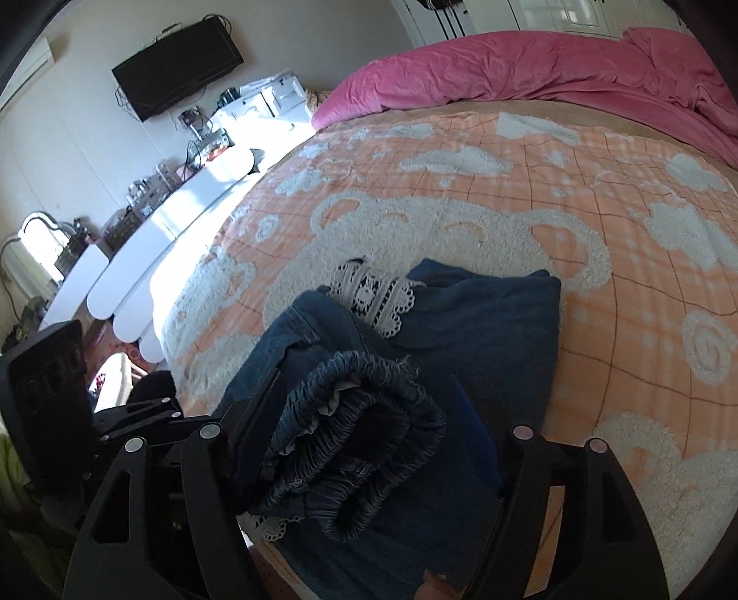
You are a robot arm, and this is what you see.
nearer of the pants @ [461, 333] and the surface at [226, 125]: The pants @ [461, 333]
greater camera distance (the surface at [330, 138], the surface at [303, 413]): The surface at [330, 138]
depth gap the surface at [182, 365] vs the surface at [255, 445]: 24 centimetres
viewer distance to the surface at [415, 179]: 36 centimetres
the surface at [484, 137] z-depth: 37 centimetres
